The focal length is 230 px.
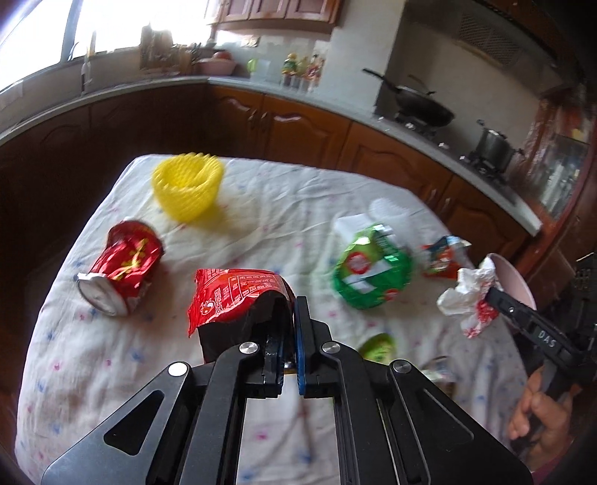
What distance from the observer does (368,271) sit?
226mm

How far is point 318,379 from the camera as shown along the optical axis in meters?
0.064

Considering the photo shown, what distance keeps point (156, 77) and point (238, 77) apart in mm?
689

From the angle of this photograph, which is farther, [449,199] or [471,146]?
[471,146]

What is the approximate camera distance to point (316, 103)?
0.843 m

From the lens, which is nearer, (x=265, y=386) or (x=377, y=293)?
(x=265, y=386)

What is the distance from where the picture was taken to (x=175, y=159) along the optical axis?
0.287m

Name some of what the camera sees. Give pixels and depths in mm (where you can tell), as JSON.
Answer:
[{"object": "white bag", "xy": [466, 299], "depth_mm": 172}, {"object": "crushed red can", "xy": [119, 265], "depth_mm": 174}, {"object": "pink bin", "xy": [517, 278]}, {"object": "red snack wrapper", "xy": [231, 295]}]

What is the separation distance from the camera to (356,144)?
0.848m

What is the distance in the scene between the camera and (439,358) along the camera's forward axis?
198 millimetres

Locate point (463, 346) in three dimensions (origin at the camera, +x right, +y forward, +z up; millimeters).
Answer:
(230, 213, -131)

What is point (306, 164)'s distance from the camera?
1020 mm

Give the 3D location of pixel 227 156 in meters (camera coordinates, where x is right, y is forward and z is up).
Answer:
(-0.345, 1.241, 0.516)

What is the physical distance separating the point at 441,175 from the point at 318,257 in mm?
749

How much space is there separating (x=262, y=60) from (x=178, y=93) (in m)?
0.641

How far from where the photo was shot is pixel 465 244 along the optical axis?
0.287 metres

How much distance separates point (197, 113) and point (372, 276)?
1.369 metres

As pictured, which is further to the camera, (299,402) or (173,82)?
(173,82)
